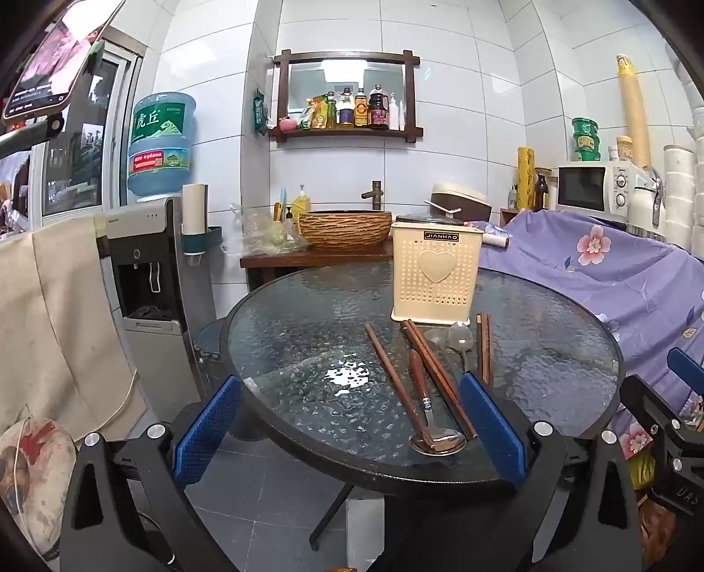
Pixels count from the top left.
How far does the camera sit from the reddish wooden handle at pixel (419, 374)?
Looks like 28.2 cm.

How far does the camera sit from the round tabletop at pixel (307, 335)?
Looks like 40.0 cm.

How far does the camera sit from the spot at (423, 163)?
Looks like 125.4 cm.

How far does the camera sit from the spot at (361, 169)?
Looks like 126.5 cm.

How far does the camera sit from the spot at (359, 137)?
Looks like 120.6 cm.

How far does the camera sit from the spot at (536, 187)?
Looks like 100.8 cm.

